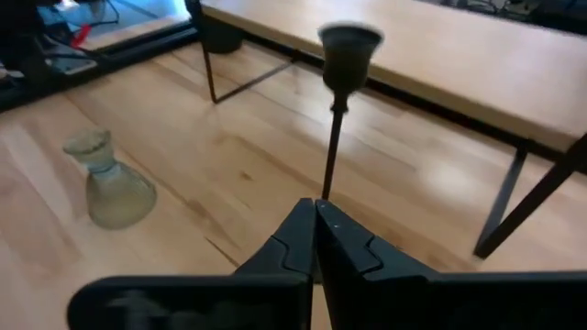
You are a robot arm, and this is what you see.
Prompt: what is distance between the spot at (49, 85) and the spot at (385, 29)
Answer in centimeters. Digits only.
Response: 51.0

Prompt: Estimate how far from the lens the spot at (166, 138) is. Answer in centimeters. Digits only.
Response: 40.6

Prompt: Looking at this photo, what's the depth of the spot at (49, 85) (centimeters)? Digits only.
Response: 46.7

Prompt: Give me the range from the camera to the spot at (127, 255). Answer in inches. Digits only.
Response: 11.1

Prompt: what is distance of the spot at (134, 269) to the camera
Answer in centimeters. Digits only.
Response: 27.1

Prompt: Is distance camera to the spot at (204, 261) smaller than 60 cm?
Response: Yes

